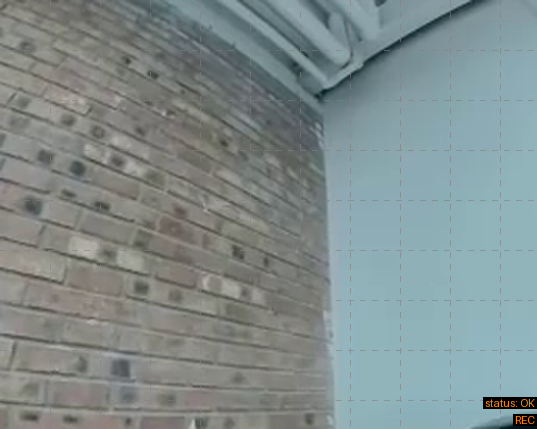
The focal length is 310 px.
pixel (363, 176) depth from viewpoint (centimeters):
127.0
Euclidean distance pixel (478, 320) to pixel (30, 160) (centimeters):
115.6
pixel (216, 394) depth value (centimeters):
66.2
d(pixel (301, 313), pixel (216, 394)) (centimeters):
40.9
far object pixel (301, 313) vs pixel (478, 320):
pixel (301, 313)
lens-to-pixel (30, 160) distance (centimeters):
63.3
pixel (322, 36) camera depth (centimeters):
126.1
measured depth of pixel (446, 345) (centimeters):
73.2
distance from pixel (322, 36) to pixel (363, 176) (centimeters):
59.6
